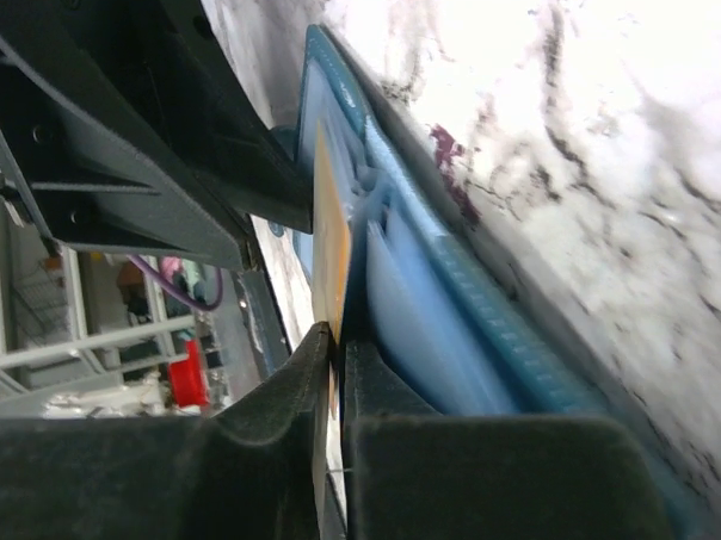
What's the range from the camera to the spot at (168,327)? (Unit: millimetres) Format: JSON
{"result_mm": 2038}
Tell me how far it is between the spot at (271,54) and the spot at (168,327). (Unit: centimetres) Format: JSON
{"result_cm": 202.4}
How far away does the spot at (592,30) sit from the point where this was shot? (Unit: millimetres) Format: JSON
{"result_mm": 66}
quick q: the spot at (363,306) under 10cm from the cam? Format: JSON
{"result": false}
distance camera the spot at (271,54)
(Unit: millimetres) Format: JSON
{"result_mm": 210}
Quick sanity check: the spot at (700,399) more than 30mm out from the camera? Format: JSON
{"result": true}
